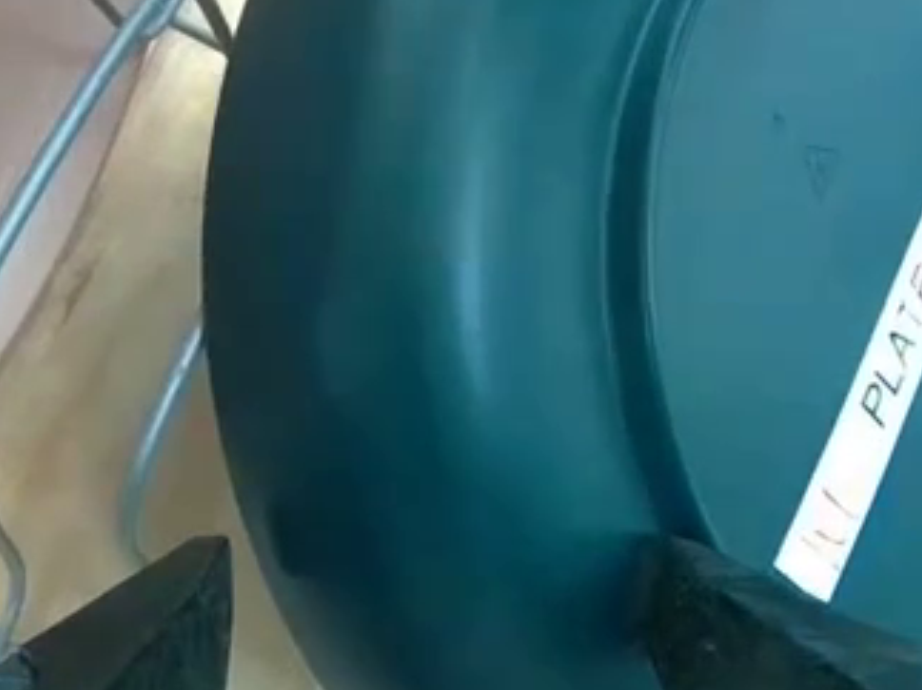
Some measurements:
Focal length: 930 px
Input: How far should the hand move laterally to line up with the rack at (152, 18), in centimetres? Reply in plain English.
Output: About 4.8 cm left, I think.
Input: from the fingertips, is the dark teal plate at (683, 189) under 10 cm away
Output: Yes
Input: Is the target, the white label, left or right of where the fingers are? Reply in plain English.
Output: It's right for the white label.
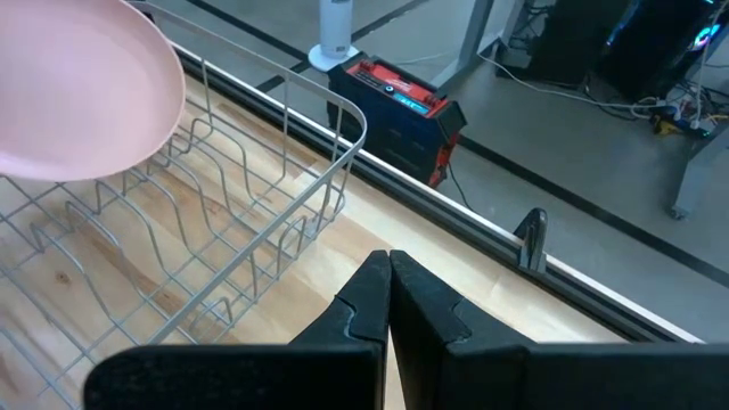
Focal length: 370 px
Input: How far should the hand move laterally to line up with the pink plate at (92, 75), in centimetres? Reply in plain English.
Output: About 23.3 cm left, I think.
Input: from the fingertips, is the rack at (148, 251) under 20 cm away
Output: No
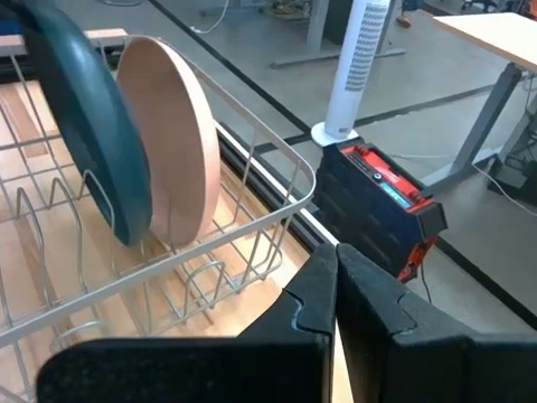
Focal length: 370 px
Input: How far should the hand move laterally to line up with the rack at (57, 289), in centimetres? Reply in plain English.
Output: About 24.0 cm left, I think.
